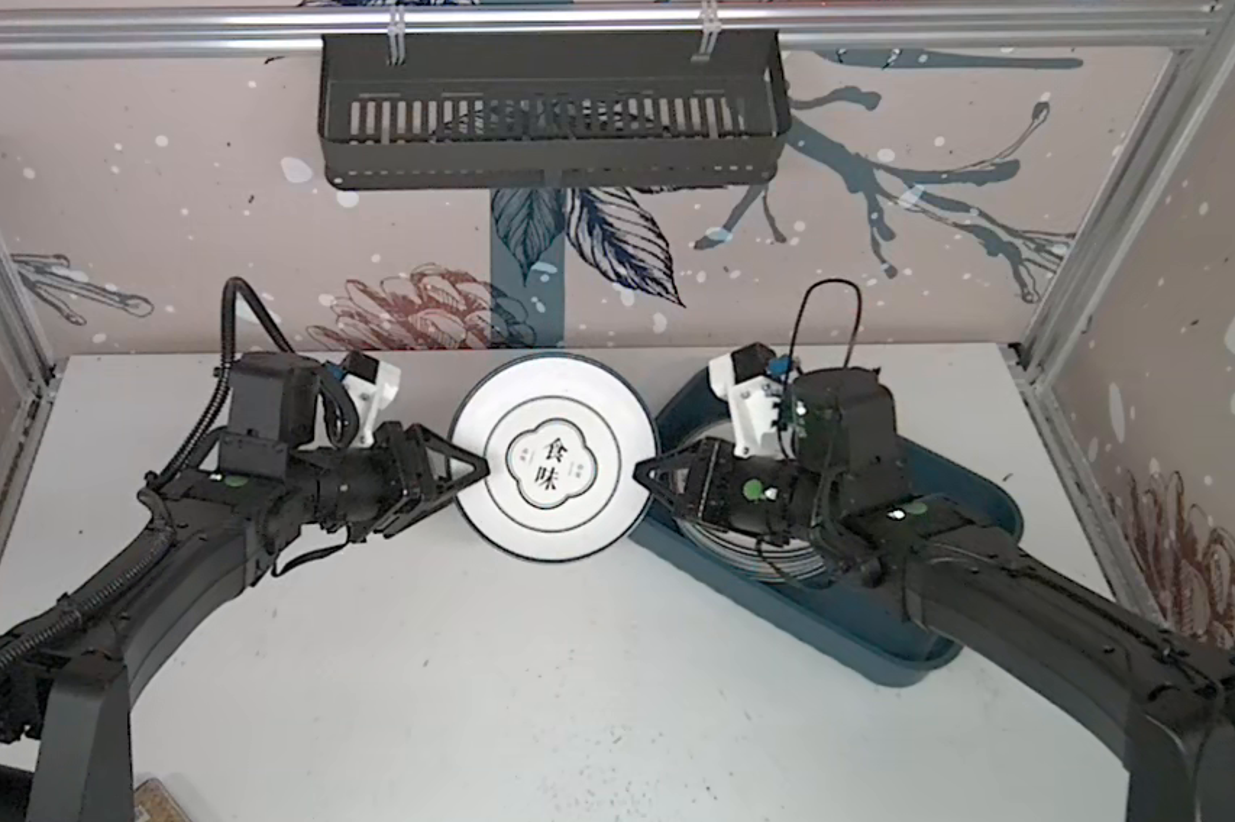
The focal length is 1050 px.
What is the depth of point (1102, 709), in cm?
51.7
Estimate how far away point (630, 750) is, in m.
0.926
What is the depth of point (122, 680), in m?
0.490
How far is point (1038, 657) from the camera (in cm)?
55.9
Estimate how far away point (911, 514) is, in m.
0.672
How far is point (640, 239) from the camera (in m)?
1.166
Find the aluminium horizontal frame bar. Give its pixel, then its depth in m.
(382, 34), 0.914 m
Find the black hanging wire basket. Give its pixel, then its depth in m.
(401, 109), 0.954 m
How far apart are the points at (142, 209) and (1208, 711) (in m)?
1.013
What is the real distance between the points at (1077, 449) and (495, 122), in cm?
75.4
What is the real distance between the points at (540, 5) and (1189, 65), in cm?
59.6
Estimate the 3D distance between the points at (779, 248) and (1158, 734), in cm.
79.1
